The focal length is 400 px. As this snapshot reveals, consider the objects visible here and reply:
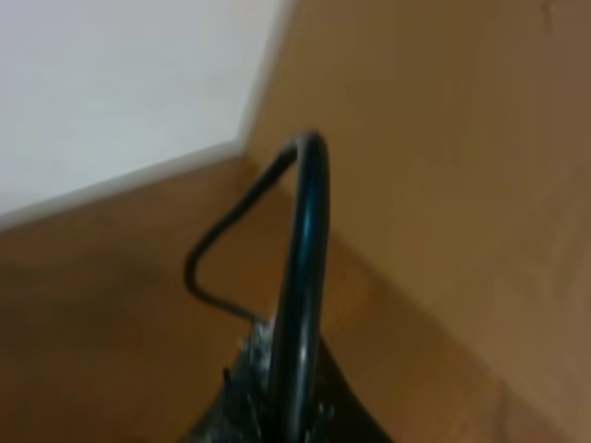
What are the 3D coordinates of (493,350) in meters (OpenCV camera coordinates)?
(0.261, 0.170, 0.540)

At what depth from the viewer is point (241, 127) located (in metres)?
0.677

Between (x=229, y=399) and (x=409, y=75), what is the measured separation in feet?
1.628

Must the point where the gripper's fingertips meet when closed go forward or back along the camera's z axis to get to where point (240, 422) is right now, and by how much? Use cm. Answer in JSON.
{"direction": "back", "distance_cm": 3.9}

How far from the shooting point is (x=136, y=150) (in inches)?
20.45

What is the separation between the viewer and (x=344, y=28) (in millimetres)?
520

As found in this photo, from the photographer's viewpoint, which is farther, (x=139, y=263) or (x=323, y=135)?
(x=323, y=135)

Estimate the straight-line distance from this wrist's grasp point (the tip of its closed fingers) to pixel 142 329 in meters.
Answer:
0.369

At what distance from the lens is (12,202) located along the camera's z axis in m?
0.421

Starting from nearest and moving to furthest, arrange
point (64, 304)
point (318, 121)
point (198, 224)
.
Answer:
1. point (64, 304)
2. point (198, 224)
3. point (318, 121)

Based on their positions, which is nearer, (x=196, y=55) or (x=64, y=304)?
(x=64, y=304)

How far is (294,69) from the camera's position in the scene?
23.10 inches

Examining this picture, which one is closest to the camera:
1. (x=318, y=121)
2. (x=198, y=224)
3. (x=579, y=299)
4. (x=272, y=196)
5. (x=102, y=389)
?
(x=102, y=389)

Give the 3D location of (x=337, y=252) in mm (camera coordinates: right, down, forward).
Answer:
(63, 47, 611)

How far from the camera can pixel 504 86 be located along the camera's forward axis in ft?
1.426

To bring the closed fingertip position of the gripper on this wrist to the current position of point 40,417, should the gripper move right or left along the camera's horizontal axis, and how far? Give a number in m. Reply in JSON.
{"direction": "left", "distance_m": 0.214}

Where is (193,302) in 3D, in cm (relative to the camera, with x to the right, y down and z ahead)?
(-12.0, 9.5, 46.4)

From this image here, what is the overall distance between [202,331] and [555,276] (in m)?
0.404

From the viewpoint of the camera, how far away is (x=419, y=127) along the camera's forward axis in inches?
19.84

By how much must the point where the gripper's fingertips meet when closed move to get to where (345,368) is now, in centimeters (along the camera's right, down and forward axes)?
(6.3, 13.7, 37.5)

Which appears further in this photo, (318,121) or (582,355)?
(318,121)

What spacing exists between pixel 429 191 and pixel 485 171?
72 mm

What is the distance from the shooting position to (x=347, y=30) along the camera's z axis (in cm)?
51.7

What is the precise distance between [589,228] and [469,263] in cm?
13.3

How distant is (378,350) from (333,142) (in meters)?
0.294

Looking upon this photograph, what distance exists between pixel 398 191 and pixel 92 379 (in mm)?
424

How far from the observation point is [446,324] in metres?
0.572
